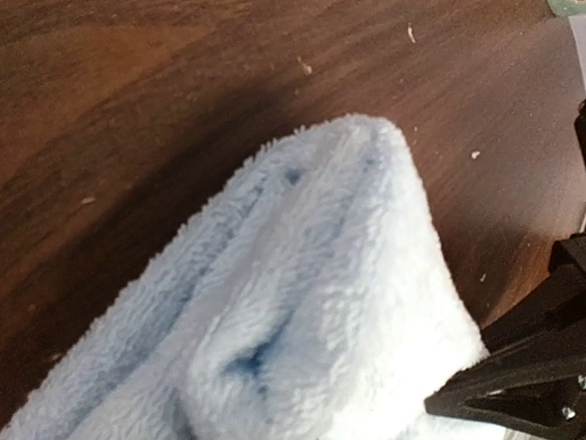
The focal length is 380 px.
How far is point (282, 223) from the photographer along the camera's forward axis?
0.07m

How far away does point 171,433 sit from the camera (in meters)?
0.06

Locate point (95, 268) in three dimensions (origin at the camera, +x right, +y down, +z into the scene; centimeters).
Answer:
(-4.3, 1.0, 7.6)

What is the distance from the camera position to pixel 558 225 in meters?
0.28

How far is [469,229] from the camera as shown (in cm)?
17.1

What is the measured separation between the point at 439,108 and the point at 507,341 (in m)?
0.10

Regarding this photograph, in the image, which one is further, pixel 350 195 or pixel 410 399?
pixel 410 399

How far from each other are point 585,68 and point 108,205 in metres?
0.55

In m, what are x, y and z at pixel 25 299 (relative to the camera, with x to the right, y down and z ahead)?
(-0.057, 0.016, 0.067)

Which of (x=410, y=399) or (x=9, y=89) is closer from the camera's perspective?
(x=9, y=89)

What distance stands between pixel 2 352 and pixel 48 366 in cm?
1.1

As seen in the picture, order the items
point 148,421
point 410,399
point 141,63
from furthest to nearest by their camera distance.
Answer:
point 410,399, point 141,63, point 148,421

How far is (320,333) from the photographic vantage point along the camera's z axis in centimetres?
6.2

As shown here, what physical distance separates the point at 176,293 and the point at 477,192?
0.15 m

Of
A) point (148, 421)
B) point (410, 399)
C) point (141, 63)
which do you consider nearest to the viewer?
point (148, 421)

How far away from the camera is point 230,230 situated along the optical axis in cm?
8.1

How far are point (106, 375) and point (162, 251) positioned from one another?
32 mm

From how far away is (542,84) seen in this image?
0.810ft

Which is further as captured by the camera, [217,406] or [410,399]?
[410,399]

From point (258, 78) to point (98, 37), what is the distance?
1.70 inches

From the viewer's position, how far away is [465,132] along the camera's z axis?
0.545 feet

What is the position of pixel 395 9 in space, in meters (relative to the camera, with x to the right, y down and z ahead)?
(0.040, -0.083, 0.133)

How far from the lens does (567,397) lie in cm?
11.6
